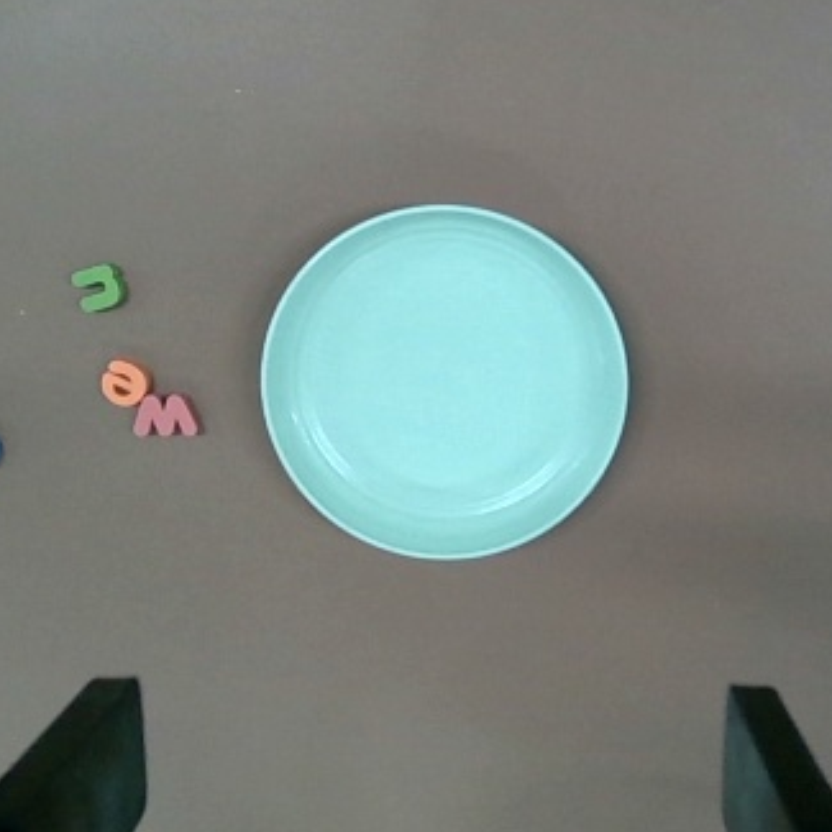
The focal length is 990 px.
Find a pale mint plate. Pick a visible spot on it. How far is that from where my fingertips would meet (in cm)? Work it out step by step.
Where the fingertips would meet: at (442, 707), depth ≈ 16.4 cm
Pale mint plate: at (441, 354), depth ≈ 55.6 cm
Forward = object depth − fingertip depth = 55.6 − 16.4 = 39.2 cm
Right of the fingertips ≈ -2.6 cm
Down from the fingertips ≈ -5.6 cm
Straight-line distance = √(forward² + right² + down²) = √(39.2² + (-2.6)² + (-5.6)²) = 39.7 cm
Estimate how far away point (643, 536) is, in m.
0.585
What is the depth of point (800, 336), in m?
0.560
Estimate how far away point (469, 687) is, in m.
0.605
